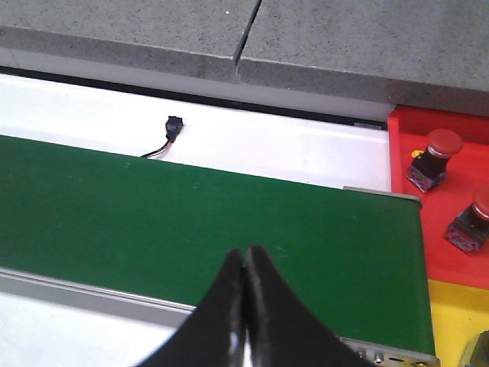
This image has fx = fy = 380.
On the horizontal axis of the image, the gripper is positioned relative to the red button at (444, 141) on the left.
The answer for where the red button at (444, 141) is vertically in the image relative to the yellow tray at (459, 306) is up.
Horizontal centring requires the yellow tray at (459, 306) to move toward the left.
